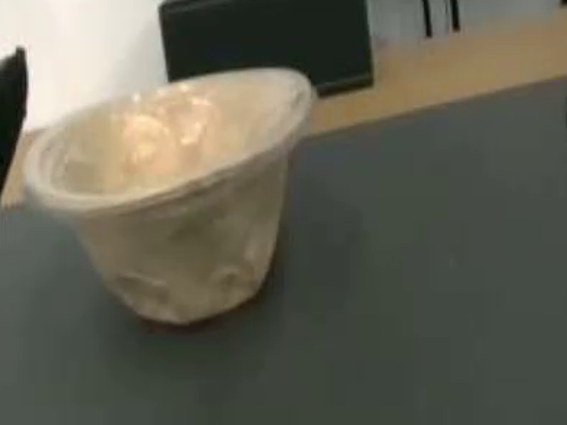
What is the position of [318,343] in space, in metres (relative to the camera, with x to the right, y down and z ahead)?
(0.015, 0.042, 0.316)

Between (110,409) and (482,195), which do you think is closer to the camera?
(110,409)

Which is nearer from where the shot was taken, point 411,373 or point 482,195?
point 411,373

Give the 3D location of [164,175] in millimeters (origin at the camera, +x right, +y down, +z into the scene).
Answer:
(-73, -18, 424)

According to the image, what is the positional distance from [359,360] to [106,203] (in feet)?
0.375

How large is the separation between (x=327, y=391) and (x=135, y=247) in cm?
9.0

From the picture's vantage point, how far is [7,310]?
1.296ft

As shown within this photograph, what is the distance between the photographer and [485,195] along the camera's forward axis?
0.413 m

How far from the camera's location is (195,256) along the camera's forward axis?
0.309m

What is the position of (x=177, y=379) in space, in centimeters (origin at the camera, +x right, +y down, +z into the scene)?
(-4.6, 5.3, 31.1)

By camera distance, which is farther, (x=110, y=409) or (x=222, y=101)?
(x=222, y=101)

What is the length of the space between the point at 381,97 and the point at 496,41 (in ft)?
0.583

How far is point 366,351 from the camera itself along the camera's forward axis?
30.6cm

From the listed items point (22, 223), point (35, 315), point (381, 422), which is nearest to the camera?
point (381, 422)

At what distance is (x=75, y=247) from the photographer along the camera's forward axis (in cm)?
45.7

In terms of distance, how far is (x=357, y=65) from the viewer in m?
0.670

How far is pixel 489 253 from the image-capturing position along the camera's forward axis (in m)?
0.355

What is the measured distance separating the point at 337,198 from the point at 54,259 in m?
0.182

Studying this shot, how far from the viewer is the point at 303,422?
274 millimetres

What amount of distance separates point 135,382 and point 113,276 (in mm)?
36

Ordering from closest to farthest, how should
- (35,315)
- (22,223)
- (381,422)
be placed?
1. (381,422)
2. (35,315)
3. (22,223)

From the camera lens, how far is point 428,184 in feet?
1.443

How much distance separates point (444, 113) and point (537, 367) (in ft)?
0.950
